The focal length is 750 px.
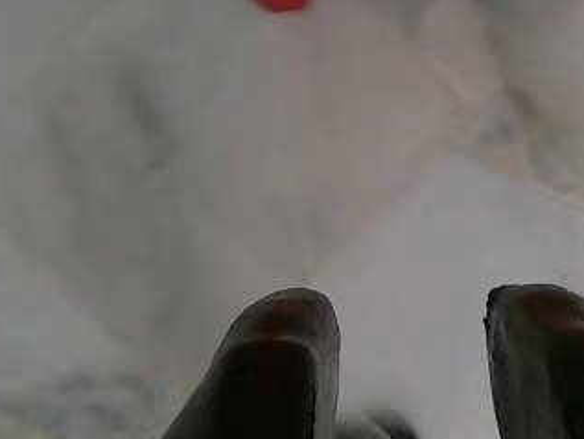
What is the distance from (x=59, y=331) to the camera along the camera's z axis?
686 millimetres

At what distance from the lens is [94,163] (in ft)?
2.349

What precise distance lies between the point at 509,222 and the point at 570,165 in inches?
2.90

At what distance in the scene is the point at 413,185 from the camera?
2.129 ft

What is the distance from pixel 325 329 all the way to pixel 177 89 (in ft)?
2.163

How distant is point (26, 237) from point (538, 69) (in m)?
0.484

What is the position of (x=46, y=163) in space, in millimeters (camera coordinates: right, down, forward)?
(-224, -51, 730)

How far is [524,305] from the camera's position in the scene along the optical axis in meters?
0.082

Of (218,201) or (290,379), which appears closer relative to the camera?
(290,379)

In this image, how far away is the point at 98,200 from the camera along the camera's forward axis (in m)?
0.704

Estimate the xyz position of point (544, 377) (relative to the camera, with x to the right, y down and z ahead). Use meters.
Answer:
(0.025, 0.015, 0.070)

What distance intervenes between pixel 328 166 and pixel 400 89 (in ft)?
0.309

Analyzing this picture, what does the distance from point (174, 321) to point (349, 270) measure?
159mm

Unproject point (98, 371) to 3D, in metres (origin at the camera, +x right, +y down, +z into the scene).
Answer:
(-0.167, 0.133, 0.673)

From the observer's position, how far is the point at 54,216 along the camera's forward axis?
709 mm

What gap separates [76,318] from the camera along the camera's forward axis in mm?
685

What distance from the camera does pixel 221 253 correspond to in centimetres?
66.9

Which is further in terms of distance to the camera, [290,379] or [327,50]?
[327,50]

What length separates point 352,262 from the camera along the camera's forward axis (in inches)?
25.46

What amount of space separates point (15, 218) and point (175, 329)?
0.184 m
